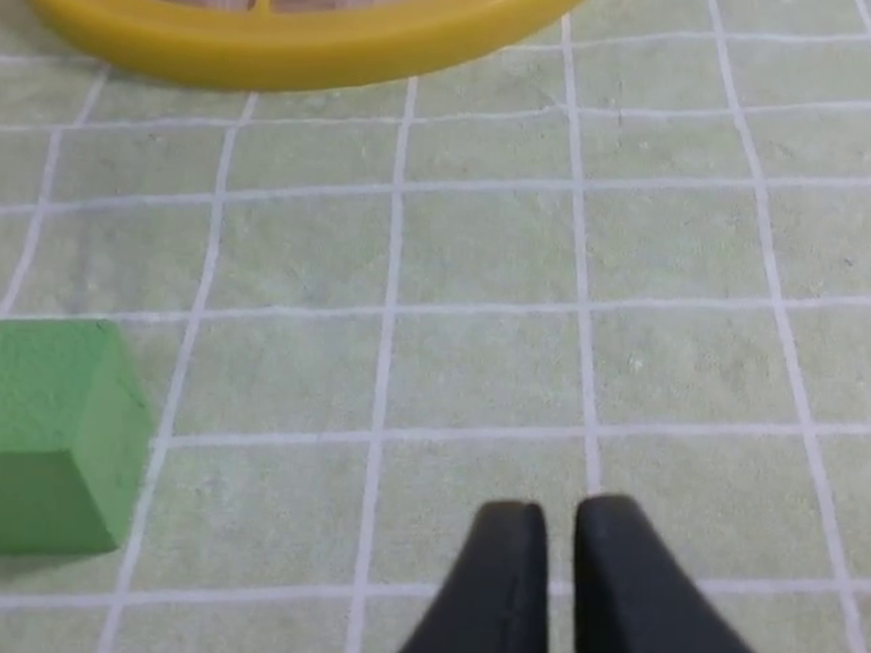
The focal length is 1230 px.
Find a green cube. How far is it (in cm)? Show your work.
Position in the image: (30, 428)
Opposite edges: (23, 322), (26, 554)
Apparent size = sqrt((26 - 23)**2 + (554 - 322)**2) = 232 px
Actual size ~ 4.8 cm
Distance = focal length * actual size / apparent size = 1230 * 4.8 / 232 = 25.4 cm
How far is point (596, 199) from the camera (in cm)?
34.0
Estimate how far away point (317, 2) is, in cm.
38.8
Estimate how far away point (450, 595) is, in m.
0.095
